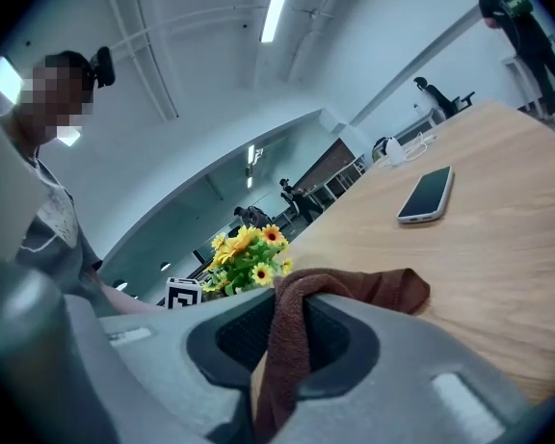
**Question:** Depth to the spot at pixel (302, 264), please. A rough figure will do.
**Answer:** Around 39 cm

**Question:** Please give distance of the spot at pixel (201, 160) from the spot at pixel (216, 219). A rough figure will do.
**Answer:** Around 395 cm

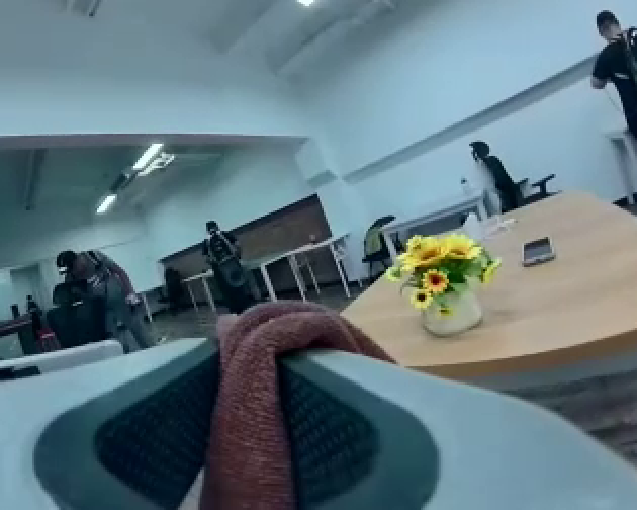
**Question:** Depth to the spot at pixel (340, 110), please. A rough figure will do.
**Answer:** Around 375 cm

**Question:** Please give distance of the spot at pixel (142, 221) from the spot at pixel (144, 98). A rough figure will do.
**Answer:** Around 399 cm

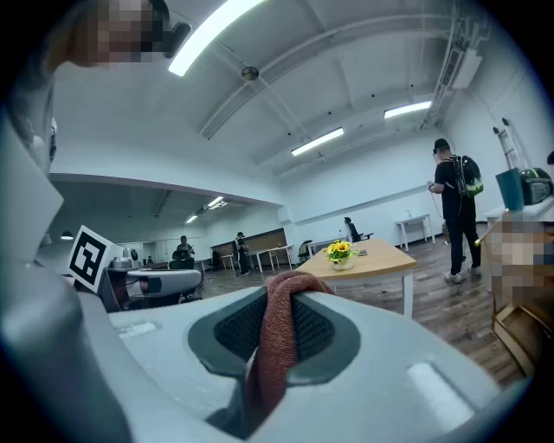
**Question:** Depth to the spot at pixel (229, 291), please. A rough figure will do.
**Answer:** Around 302 cm

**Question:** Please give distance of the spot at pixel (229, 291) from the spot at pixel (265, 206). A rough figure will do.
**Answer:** Around 326 cm

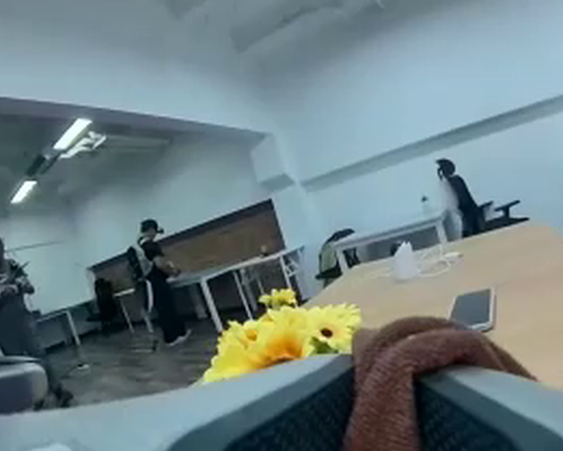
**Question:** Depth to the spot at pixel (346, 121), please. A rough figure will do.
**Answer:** Around 346 cm

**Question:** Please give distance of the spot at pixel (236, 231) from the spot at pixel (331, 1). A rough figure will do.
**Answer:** Around 311 cm

